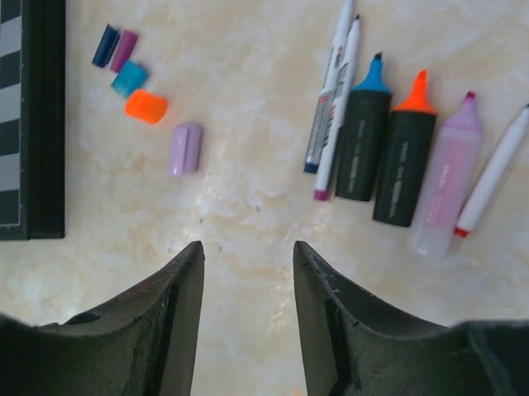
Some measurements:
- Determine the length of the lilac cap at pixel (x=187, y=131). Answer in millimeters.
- 42 millimeters
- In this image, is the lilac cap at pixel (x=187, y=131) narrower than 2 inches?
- yes
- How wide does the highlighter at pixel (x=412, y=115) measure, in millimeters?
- 25 millimeters
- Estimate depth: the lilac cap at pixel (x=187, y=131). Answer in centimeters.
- 29.3 centimeters
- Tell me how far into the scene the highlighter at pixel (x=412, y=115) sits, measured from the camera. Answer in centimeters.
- 22.1 centimeters
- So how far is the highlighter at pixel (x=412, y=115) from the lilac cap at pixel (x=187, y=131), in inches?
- 6.7 inches
